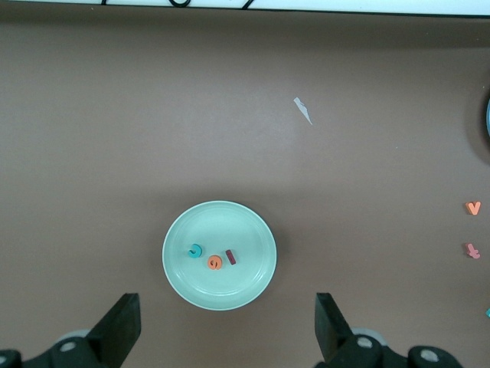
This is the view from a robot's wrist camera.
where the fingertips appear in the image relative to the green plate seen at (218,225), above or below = below
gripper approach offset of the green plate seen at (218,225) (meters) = 0.360
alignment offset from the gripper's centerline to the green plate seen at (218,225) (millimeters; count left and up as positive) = (41, -37)
